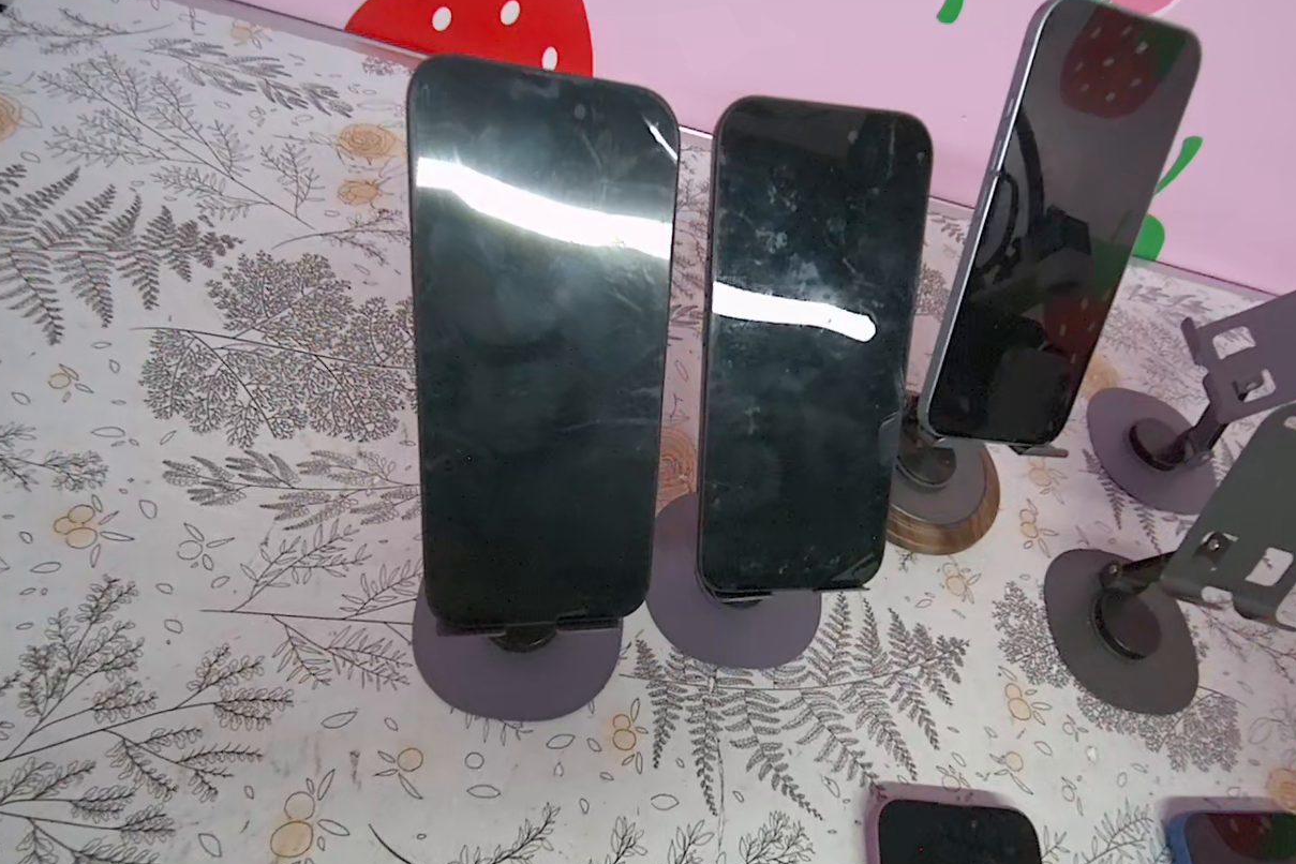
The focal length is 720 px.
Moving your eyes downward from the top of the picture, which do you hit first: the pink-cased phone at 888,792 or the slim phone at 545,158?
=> The slim phone
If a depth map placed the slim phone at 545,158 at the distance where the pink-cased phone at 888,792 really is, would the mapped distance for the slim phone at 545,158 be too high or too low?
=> Too high
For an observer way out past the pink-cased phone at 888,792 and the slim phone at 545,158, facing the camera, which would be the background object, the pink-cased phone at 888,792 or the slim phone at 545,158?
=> The slim phone
